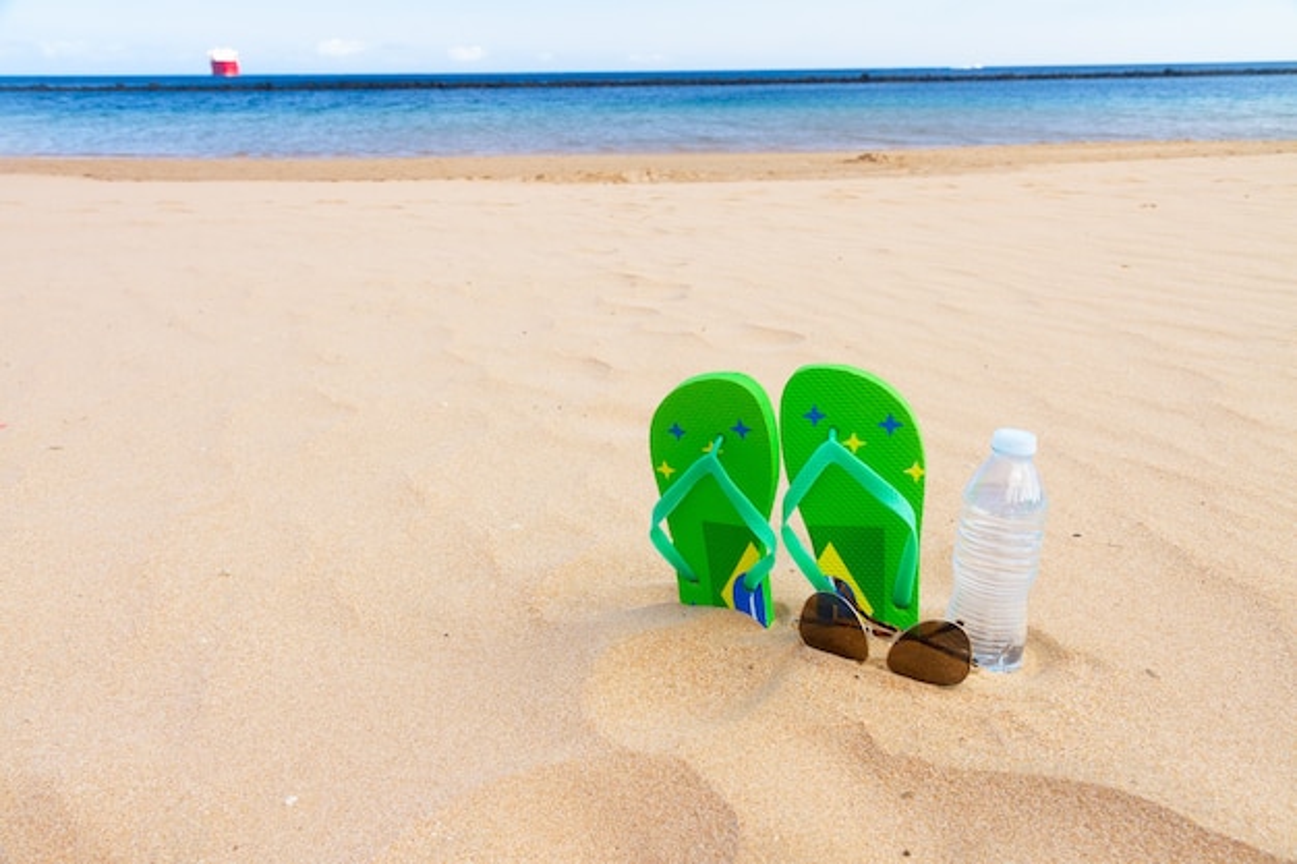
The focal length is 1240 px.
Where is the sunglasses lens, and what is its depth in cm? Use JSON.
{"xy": [933, 653], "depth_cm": 90.3}
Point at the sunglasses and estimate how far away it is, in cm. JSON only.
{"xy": [906, 647], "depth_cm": 90.9}
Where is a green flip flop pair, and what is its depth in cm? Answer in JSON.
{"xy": [823, 479], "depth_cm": 97.3}
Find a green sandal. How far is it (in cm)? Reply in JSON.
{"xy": [854, 487], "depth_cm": 96.4}
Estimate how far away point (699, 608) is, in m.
1.034
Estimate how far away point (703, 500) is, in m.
1.011
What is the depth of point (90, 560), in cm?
113.4
